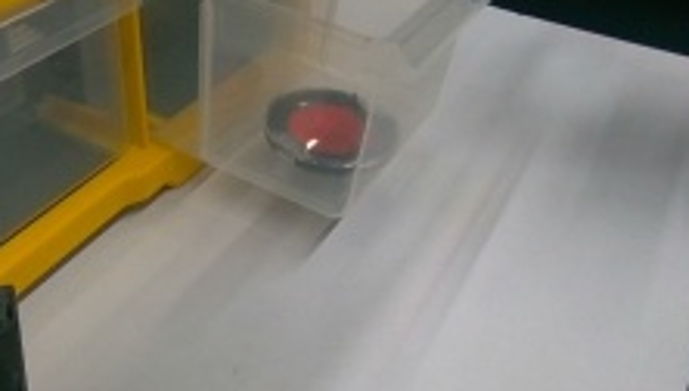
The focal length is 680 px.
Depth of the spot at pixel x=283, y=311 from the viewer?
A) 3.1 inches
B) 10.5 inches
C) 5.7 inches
B) 10.5 inches
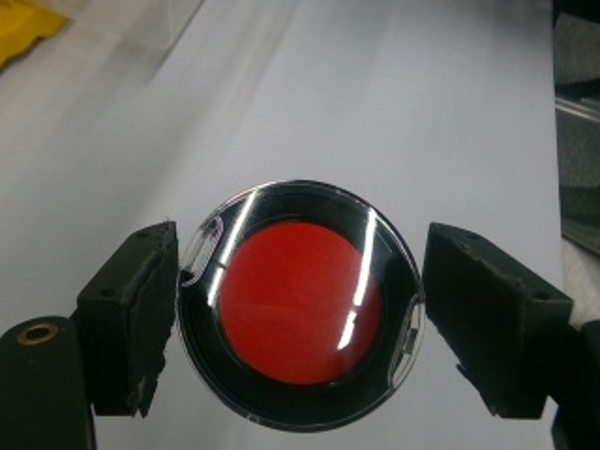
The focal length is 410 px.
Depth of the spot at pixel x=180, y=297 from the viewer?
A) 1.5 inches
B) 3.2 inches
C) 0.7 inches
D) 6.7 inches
B) 3.2 inches
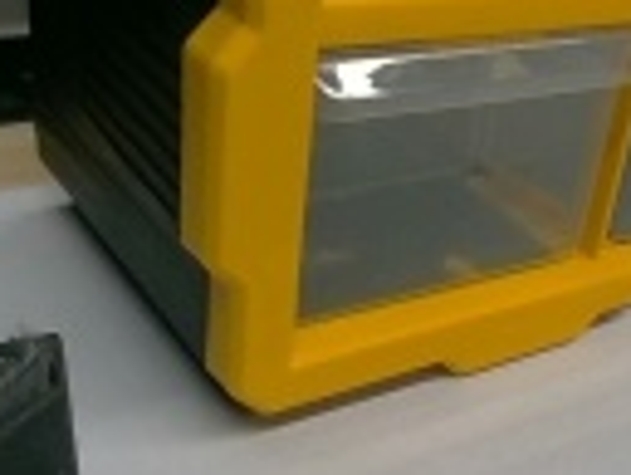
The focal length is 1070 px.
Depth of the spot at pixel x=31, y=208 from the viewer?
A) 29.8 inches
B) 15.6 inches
B) 15.6 inches
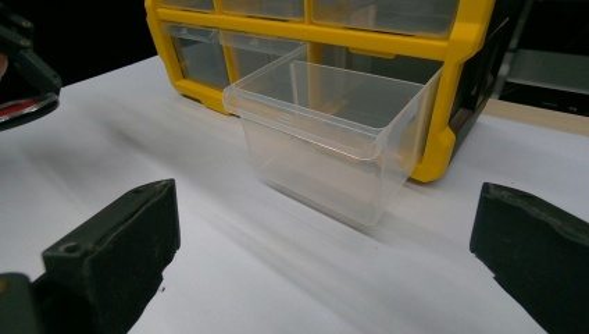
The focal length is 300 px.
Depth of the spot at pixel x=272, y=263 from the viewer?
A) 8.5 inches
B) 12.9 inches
A) 8.5 inches
